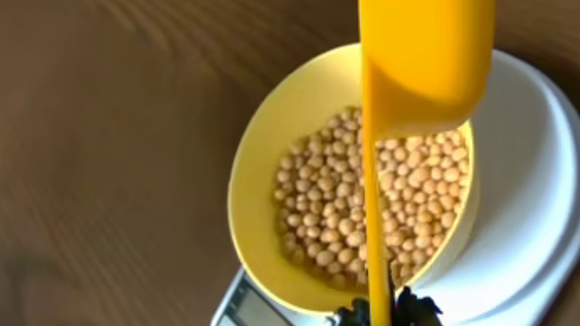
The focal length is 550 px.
### Depth to the spot at [108, 215], please. In metres, please. No need to be exact.
0.44 meters

### Depth to the spot at [24, 182], please. In metres, please. No need to be exact.
0.52 meters

### Depth to the spot at [113, 34], please. In metres, please. No need to be exact.
0.52 meters

